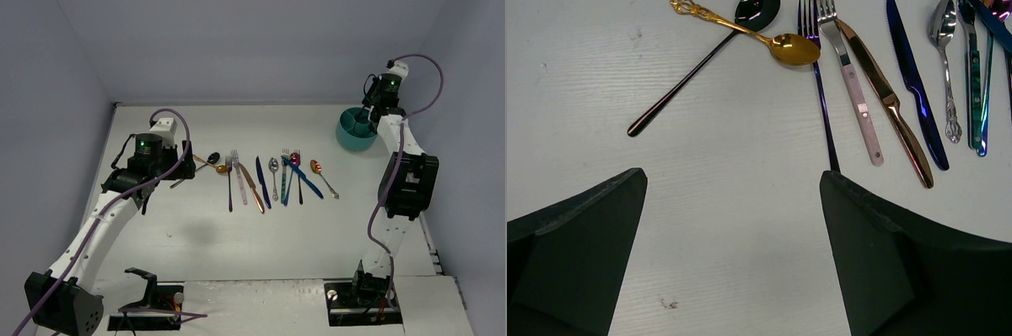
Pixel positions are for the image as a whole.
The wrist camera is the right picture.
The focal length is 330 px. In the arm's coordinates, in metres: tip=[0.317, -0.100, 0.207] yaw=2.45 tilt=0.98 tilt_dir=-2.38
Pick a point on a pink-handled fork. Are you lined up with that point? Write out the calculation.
Pink-handled fork: at (850, 75)
Where the gripper would land if lowered straight down: (707, 172)
Offset right in the image ≈ 0.149 m
Offset up in the image ≈ 0.104 m
Image right, in the arm's axes = (cos(yaw), sin(yaw)) = (cos(2.45), sin(2.45)) = (-0.770, 0.638)
Image up, in the arm's axes = (-sin(yaw), cos(yaw)) = (-0.638, -0.770)
Move = offset right × image right + offset up × image up = 0.149 × (-0.770, 0.638) + 0.104 × (-0.638, -0.770) = (-0.181, 0.015) m
Target = tip + move = (0.317, -0.100) + (-0.181, 0.015) = (0.136, -0.085) m
Length of the move = √((-0.181)² + 0.015²) = 0.182 m
Lined up (within 0.02 m)? 0.182 ≥ 0.02, so no
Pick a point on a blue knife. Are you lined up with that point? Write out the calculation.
Blue knife: at (912, 75)
Where the gripper would land if lowered straight down: (707, 172)
Offset right in the image ≈ 0.228 m
Offset up in the image ≈ 0.109 m
Image right, in the arm's axes = (cos(yaw), sin(yaw)) = (cos(2.45), sin(2.45)) = (-0.770, 0.638)
Image up, in the arm's axes = (-sin(yaw), cos(yaw)) = (-0.638, -0.770)
Move = offset right × image right + offset up × image up = 0.228 × (-0.770, 0.638) + 0.109 × (-0.638, -0.770) = (-0.245, 0.062) m
Target = tip + move = (0.317, -0.100) + (-0.245, 0.062) = (0.072, -0.038) m
Length of the move = √((-0.245)² + 0.062²) = 0.253 m
Lined up (within 0.02 m)? 0.253 ≥ 0.02, so no
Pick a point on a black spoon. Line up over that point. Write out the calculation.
Black spoon: at (756, 6)
Where the gripper would land if lowered straight down: (707, 172)
Offset right in the image ≈ 0.045 m
Offset up in the image ≈ 0.167 m
Image right, in the arm's axes = (cos(yaw), sin(yaw)) = (cos(2.45), sin(2.45)) = (-0.770, 0.638)
Image up, in the arm's axes = (-sin(yaw), cos(yaw)) = (-0.638, -0.770)
Move = offset right × image right + offset up × image up = 0.045 × (-0.770, 0.638) + 0.167 × (-0.638, -0.770) = (-0.141, -0.100) m
Target = tip + move = (0.317, -0.100) + (-0.141, -0.100) = (0.176, -0.200) m
Length of the move = √((-0.141)² + (-0.100)²) = 0.173 m
Already lined up (within 0.02 m)? 0.173 ≥ 0.02, so no
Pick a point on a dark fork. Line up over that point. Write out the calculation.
Dark fork: at (821, 95)
Where the gripper would land if lowered straight down: (707, 172)
Offset right in the image ≈ 0.120 m
Offset up in the image ≈ 0.082 m
Image right, in the arm's axes = (cos(yaw), sin(yaw)) = (cos(2.45), sin(2.45)) = (-0.770, 0.638)
Image up, in the arm's axes = (-sin(yaw), cos(yaw)) = (-0.638, -0.770)
Move = offset right × image right + offset up × image up = 0.120 × (-0.770, 0.638) + 0.082 × (-0.638, -0.770) = (-0.145, 0.013) m
Target = tip + move = (0.317, -0.100) + (-0.145, 0.013) = (0.172, -0.087) m
Length of the move = √((-0.145)² + 0.013²) = 0.146 m
Already lined up (within 0.02 m)? 0.146 ≥ 0.02, so no
